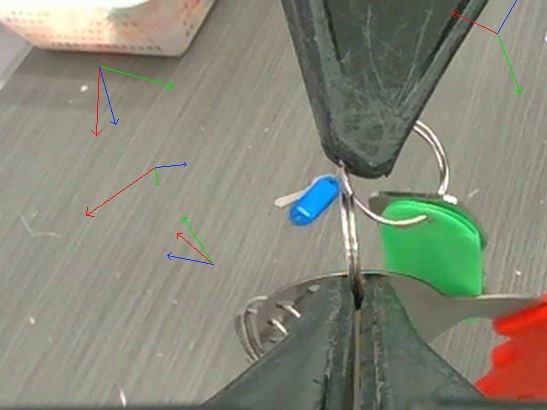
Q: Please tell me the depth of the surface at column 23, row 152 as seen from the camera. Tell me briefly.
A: I'd estimate 0.720 m.
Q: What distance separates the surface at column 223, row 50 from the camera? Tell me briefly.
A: Roughly 0.715 m.
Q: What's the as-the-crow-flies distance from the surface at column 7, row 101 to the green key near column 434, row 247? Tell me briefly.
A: About 0.707 m, straight-line.
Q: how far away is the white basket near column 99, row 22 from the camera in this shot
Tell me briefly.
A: Roughly 0.682 m from the viewpoint.
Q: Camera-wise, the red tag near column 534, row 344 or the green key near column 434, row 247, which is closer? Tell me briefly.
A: The green key is nearer.
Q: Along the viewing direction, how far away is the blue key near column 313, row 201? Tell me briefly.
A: It's roughly 0.563 m from the lens.
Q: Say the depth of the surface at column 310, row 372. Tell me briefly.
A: Looks like 0.092 m.
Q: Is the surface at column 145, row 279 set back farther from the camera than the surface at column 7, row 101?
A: no
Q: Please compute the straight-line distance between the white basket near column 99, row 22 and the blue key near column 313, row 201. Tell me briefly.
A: About 0.280 m apart.
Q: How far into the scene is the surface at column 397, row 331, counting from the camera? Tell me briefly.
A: Approximately 0.108 m.
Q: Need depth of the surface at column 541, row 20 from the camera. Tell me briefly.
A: Around 0.603 m.
